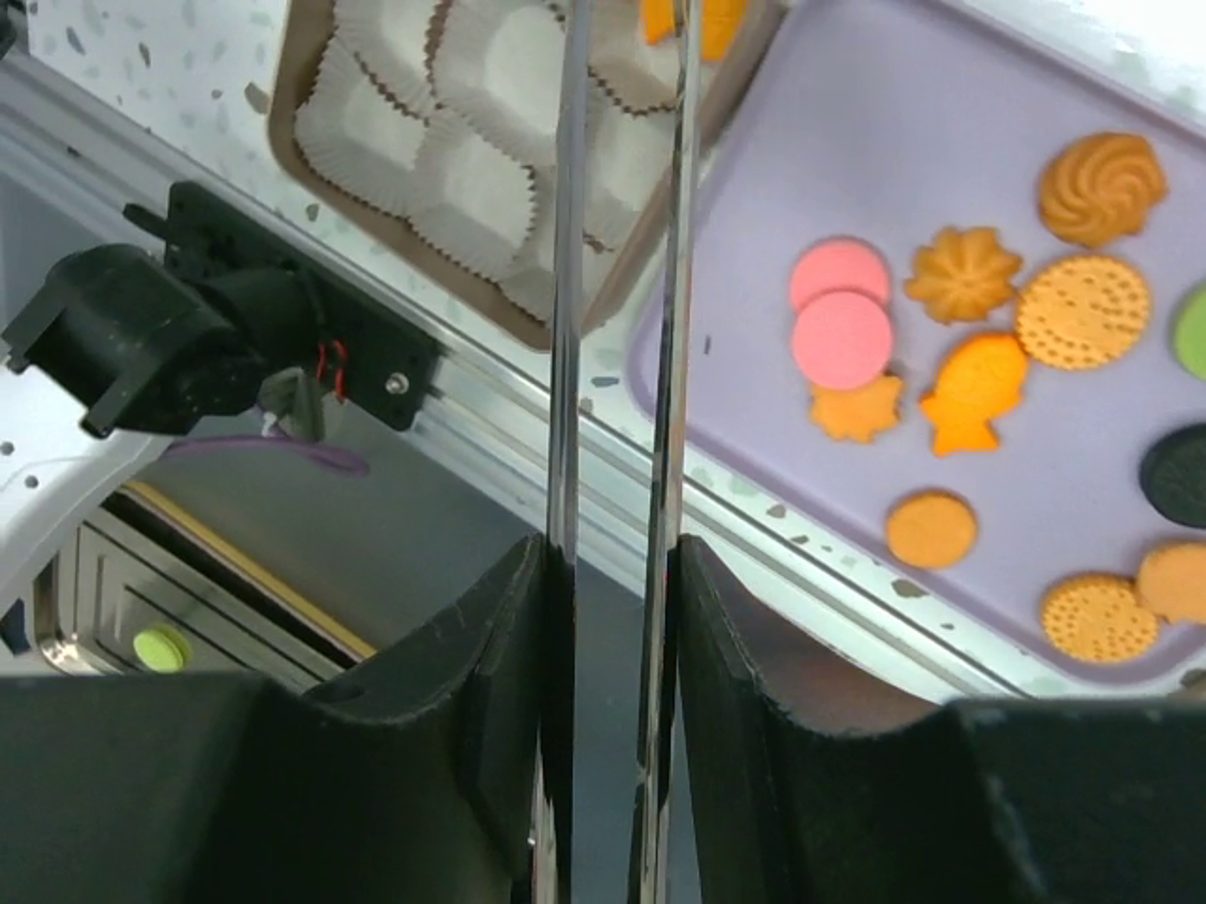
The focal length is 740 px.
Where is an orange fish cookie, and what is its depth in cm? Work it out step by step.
Position in the image: (977, 387)
Edges: (944, 454), (1004, 334)
Size in pixels = √((1004 − 944)² + (454 − 334)²) = 134 px
Physical size ≈ 6.1 cm
Distance = focal length × physical size / size in pixels = 740 × 6.1 / 134 = 33.7 cm
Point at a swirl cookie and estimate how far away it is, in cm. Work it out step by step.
Position in the image: (1099, 189)
Edges: (1081, 138), (1117, 235)
Size in pixels = √((1117 − 1081)² + (235 − 138)²) = 103 px
Physical size ≈ 3.9 cm
Distance = focal length × physical size / size in pixels = 740 × 3.9 / 103 = 28.0 cm
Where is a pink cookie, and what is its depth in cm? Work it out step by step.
Position in the image: (843, 328)
Edges: (792, 339), (892, 339)
Size in pixels = 892 − 792 = 100 px
Physical size ≈ 4.4 cm
Distance = focal length × physical size / size in pixels = 740 × 4.4 / 100 = 32.6 cm
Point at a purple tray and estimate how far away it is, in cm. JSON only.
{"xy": [897, 121], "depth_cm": 30.1}
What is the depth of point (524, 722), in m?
0.099
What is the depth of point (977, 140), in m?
0.294
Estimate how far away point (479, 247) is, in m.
0.389
